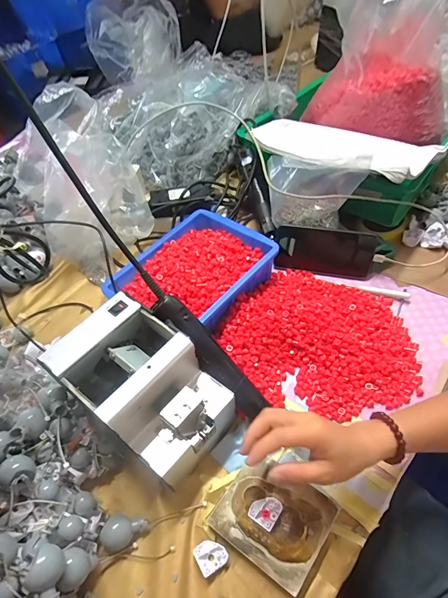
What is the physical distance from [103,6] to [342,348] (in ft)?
4.183

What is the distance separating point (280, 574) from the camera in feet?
1.019

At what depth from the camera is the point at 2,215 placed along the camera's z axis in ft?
2.559

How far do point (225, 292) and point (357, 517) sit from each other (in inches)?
13.27

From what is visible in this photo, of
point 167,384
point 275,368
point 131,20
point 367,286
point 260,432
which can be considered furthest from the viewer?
point 131,20

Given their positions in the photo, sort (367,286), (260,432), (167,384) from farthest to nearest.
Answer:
1. (367,286)
2. (167,384)
3. (260,432)

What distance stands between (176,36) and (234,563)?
136.8 centimetres

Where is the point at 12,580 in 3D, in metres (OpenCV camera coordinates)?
(-0.184, 0.246, 0.261)

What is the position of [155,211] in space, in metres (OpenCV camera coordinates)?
(-0.133, -0.160, 0.690)

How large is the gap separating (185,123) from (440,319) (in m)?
0.665

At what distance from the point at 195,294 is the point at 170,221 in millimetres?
249

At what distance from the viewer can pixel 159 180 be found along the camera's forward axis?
0.823 meters

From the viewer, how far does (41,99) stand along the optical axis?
24.12 inches

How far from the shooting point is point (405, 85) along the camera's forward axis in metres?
0.677

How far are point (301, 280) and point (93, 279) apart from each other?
385 mm

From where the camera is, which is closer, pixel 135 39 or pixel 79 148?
pixel 79 148

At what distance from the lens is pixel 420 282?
593mm

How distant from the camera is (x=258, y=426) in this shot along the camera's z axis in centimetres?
31.5

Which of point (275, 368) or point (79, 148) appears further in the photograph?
point (79, 148)

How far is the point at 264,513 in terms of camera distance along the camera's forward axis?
346 mm

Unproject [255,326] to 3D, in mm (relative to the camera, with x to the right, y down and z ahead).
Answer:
(48, 46, 506)

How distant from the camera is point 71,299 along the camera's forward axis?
2.087 feet

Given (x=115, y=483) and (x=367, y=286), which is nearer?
(x=115, y=483)
